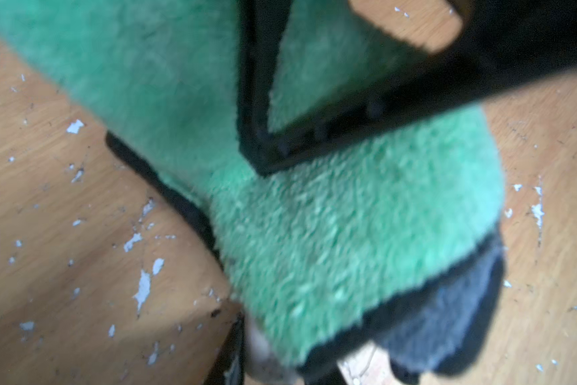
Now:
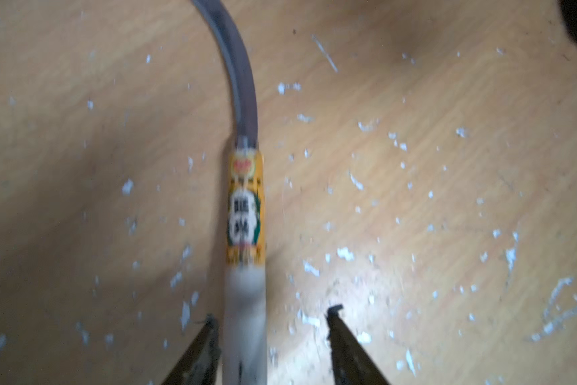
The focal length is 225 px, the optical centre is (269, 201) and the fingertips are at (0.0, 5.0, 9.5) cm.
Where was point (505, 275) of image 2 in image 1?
[536, 234]
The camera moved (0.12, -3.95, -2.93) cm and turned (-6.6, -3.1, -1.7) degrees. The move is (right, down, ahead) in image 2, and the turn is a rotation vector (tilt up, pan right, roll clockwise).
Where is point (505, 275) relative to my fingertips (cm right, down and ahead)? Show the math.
Same point in image 1: (536, 234)
Lens distortion: small
Corrected for the turn = (536, 234) rotated by (6.6, 3.1, 1.7) degrees = (563, 218)
Disparity in x = 563 − 505 = 58 px
Pixels from centre = 563 − 269 = 294 px
Depth = (focal length × move right − pixels from centre × move ahead) / disparity = (225 × 0.12 − 294 × (-2.93)) / 58 = (27 − (-861.42)) / 58 = 888.42 / 58 = 15.3 cm
Right of the camera ≈ 16.1 cm
Down from the camera ≈ 4.7 cm
From the fingertips = (right, down, depth) − fingertips = (16.1, 4.7, 15.3) − (0.0, 5.0, 9.5) = (16.1, -0.3, 5.8) cm
Would closing now pinch that exact spot? no
